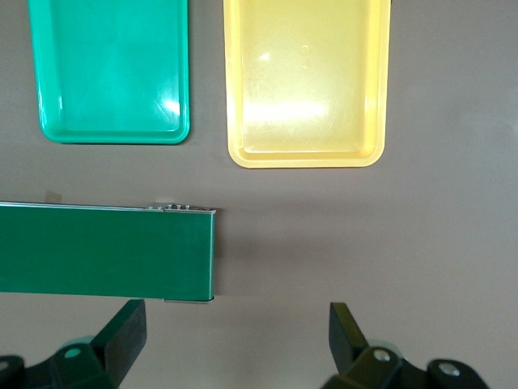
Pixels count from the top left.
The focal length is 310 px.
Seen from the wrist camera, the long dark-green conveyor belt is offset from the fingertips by 25.4 centimeters left.
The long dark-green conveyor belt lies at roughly 51.1 centimeters from the camera.
